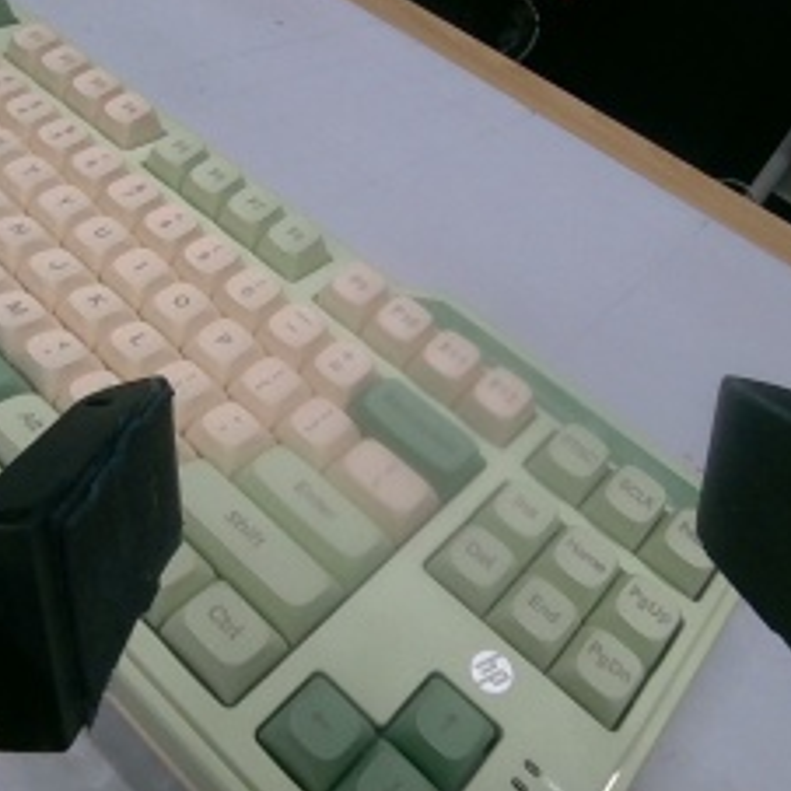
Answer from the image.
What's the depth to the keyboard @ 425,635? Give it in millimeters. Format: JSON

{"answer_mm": 178}

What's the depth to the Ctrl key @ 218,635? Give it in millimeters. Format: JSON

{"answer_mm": 161}

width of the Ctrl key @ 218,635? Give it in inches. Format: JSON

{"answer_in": 0.9}

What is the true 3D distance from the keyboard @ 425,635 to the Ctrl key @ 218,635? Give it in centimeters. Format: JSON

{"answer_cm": 4.8}

